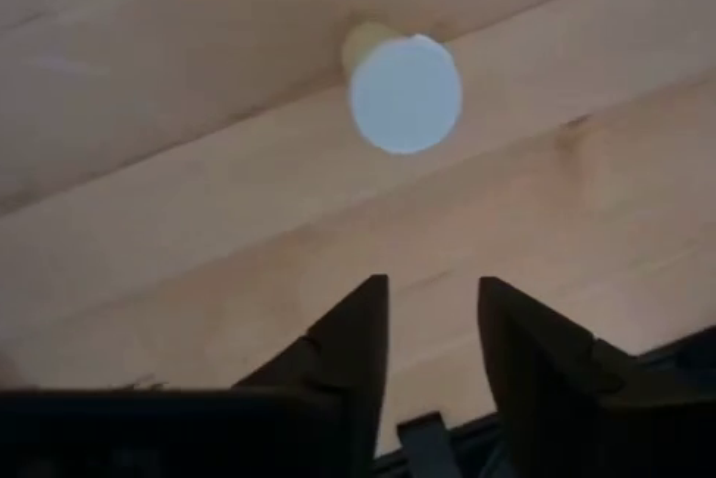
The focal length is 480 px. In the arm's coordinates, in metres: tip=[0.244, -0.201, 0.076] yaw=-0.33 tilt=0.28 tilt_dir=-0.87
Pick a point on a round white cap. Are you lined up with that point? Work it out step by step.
Round white cap: at (403, 80)
Going straight down, the gripper lands at: (365, 157)
Error right in the picture ≈ 0.000 m
Error up in the picture ≈ 0.043 m
Picture right, in the arm's axes = (cos(yaw), sin(yaw)) = (cos(-0.33), sin(-0.33)) = (0.946, -0.324)
Picture up, in the arm's axes = (-sin(yaw), cos(yaw)) = (0.324, 0.946)
Move = error right · picture right + error up · picture up = 0.000 · (0.946, -0.324) + 0.043 · (0.324, 0.946) = (0.014, 0.041) m
Target = tip + move = (0.244, -0.201) + (0.014, 0.041) = (0.258, -0.160) m
Distance to move = √(0.014² + 0.041²) = 0.043 m
Lined up (within 0.02 m)? 0.043 ≥ 0.02, so no
